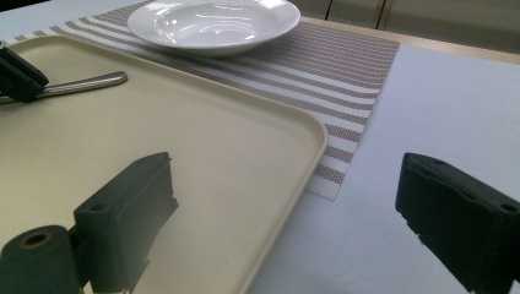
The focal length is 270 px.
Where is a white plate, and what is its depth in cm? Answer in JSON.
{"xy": [209, 27], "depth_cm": 37.2}
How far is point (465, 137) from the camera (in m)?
0.212
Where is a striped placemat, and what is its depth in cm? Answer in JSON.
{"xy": [318, 70], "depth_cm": 28.7}
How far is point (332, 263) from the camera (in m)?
0.140
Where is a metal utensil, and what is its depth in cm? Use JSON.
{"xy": [109, 80], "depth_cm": 25.7}
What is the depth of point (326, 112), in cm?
23.4
